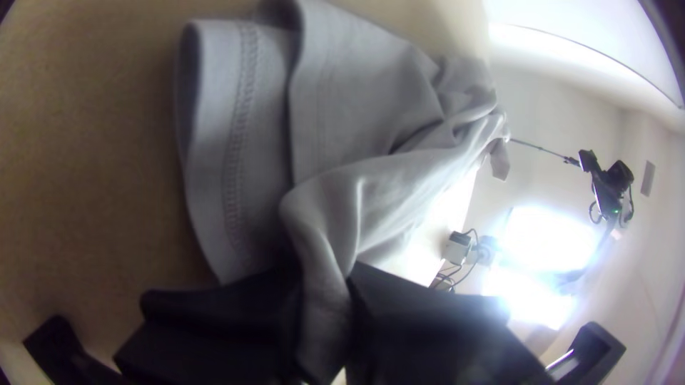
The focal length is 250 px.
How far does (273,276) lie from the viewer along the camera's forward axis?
0.07m

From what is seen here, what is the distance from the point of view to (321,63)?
0.274 ft

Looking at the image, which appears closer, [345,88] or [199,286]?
[199,286]

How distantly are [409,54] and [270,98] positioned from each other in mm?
105

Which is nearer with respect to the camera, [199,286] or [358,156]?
[199,286]

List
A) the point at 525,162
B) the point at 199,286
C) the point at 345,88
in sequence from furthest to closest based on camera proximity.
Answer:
1. the point at 525,162
2. the point at 345,88
3. the point at 199,286

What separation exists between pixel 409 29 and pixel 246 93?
12.9 centimetres

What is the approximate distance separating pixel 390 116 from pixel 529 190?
1.54 m

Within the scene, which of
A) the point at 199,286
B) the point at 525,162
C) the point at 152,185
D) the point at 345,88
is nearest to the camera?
the point at 152,185

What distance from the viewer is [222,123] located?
6.3cm

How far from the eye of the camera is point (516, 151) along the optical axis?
1.09 meters

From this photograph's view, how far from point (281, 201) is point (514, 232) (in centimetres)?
171.6

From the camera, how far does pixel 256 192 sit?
0.08 m

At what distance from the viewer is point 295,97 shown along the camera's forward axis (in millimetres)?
80

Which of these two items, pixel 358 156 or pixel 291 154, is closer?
pixel 291 154

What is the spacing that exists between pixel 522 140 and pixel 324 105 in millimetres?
1532

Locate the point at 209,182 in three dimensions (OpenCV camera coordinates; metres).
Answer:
(-0.034, -0.004, 0.067)

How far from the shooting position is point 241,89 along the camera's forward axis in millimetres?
63

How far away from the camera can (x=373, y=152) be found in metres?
0.12

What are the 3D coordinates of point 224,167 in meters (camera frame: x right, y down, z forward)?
(-0.030, -0.009, 0.069)

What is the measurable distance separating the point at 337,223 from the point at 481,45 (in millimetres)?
526

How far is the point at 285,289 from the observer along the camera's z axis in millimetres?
61

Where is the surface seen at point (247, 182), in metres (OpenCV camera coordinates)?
(-0.025, -0.005, 0.077)
